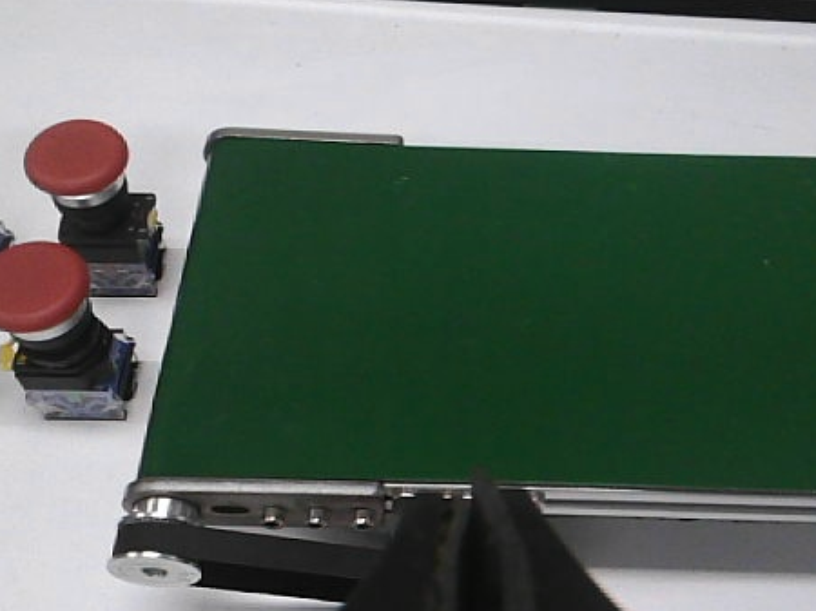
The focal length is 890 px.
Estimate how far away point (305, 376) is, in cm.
30.2
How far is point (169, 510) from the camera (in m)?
0.274
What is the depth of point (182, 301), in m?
0.318
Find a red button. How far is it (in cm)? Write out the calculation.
Position in the image: (77, 156)
Opposite edges: (26, 157), (127, 157)
Size in the image = 127 - 26 = 101 px
True size: about 3.7 cm
Depth = focal length * true size / size in the image = 890 * 3.7 / 101 = 32.6 cm
